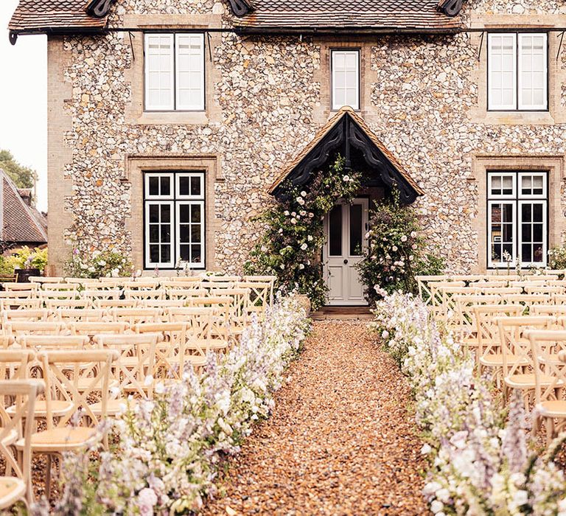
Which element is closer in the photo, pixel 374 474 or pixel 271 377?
pixel 374 474

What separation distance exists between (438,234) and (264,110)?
15.4ft

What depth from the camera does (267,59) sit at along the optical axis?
15.4 meters

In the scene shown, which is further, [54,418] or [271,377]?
[271,377]

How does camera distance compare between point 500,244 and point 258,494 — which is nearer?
point 258,494

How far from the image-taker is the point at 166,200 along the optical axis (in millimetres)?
15578

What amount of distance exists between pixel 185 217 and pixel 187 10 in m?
4.58

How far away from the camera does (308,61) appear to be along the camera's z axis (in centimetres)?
1545

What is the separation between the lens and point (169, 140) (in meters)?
15.5

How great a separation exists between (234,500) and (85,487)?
4.64 ft

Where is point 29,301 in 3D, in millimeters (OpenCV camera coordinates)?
(-2807, 477, 7766)

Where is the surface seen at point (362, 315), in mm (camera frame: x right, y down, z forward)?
(1667, 1202, 14781)

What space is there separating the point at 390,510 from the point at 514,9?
46.1 feet

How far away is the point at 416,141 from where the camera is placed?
1545 centimetres

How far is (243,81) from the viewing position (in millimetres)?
15422

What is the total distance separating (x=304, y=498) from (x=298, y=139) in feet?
38.2

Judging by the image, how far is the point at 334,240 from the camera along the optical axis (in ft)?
52.9

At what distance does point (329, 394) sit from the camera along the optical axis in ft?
25.3

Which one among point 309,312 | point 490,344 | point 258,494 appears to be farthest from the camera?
point 309,312

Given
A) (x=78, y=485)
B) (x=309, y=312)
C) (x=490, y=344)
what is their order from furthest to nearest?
(x=309, y=312) > (x=490, y=344) > (x=78, y=485)

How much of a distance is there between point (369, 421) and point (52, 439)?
10.5 ft

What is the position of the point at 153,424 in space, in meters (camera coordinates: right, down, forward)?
(-0.75, 0.96, 4.05)

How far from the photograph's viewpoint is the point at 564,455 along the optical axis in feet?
16.7
